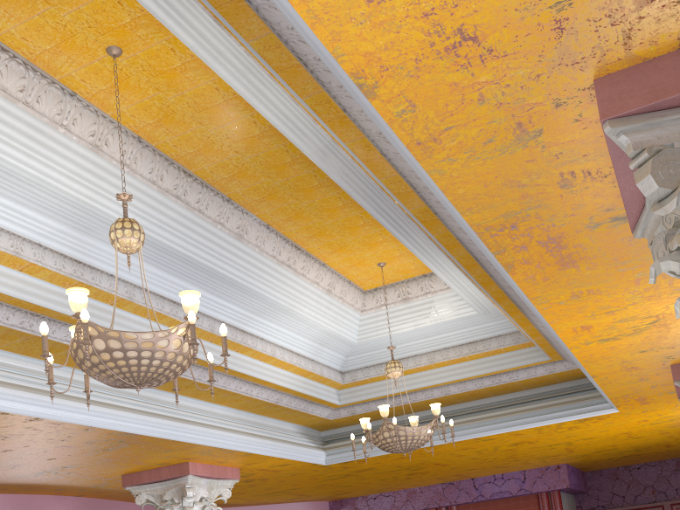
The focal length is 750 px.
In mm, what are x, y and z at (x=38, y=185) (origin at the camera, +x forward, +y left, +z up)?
(5329, 1976, 418)

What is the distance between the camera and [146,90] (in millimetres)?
5387

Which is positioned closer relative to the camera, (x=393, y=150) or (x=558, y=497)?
(x=393, y=150)

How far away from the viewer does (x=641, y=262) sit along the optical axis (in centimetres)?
428

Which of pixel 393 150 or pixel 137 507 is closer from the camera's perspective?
pixel 393 150

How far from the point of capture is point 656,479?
566 inches

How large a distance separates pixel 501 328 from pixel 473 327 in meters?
0.33

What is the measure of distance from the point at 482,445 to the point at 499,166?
758 cm

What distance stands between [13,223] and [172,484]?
4.51 meters

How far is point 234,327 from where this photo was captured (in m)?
7.66

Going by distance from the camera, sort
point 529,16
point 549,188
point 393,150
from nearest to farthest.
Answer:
point 529,16 < point 549,188 < point 393,150

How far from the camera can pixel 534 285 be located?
4.44 meters

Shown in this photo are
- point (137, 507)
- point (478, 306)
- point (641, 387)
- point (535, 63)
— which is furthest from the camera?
point (137, 507)

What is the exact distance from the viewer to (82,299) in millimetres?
3993

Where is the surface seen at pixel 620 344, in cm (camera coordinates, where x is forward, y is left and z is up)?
(584, -221, -68)

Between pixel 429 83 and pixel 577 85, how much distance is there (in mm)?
516

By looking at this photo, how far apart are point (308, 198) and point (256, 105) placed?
2.14 meters

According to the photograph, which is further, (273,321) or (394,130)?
(273,321)

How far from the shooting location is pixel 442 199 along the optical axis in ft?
11.3

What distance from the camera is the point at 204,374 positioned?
7.59 meters

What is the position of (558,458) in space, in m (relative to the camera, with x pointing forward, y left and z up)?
(12.27, -3.75, -3.37)

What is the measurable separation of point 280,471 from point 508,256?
23.3ft

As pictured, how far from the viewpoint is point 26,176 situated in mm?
5223
